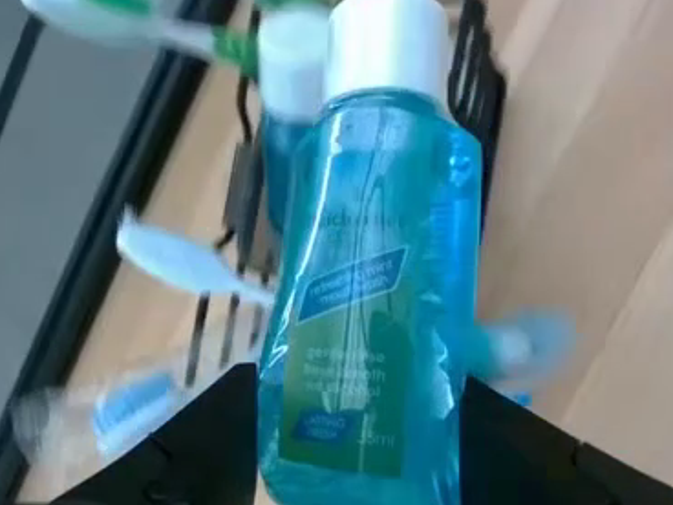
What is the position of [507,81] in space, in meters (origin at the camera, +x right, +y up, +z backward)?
(0.077, 0.077, -0.280)

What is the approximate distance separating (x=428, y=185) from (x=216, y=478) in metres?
0.053

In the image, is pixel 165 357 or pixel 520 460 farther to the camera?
pixel 165 357

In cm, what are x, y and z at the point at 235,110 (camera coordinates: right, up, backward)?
(-5.7, 7.7, -32.6)

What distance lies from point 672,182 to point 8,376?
5.126 feet

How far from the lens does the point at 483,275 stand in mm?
271

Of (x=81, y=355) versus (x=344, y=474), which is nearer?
(x=344, y=474)

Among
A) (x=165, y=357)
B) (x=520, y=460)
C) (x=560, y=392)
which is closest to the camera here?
(x=520, y=460)

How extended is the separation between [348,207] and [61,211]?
1.520 meters

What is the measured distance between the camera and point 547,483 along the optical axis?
0.066 metres

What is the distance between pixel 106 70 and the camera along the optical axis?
1.451 metres

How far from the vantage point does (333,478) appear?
0.083 m

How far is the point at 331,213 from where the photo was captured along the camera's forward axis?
0.305ft

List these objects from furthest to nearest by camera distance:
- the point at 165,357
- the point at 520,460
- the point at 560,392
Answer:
the point at 165,357 > the point at 560,392 > the point at 520,460

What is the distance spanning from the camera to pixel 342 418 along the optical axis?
0.084 m

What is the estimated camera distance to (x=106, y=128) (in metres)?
1.426

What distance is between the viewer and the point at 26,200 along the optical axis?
4.867ft

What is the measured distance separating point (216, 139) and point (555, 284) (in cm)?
18.9

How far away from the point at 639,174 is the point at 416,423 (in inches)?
8.41

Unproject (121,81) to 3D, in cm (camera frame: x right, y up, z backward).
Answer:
(-52.8, 41.7, -143.1)

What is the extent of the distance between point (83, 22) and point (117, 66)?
56.13 inches

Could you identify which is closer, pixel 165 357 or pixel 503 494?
pixel 503 494

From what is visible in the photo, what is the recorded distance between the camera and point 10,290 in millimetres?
1459
